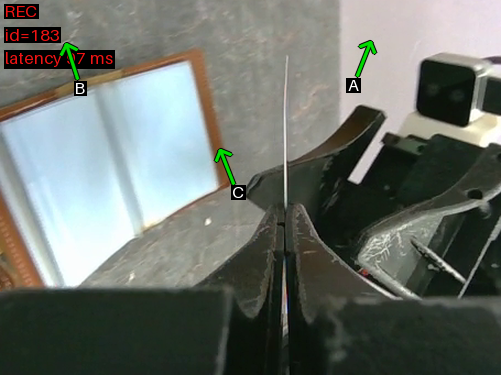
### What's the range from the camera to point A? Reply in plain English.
The distance from the camera to point A is 78.5 cm.

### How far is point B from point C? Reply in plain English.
As the crow flies, point B to point C is 12.0 cm.

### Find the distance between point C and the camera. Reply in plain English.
The camera depth at point C is 31.4 cm.

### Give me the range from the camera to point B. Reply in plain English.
From where the picture was taken, point B is about 24.2 cm away.

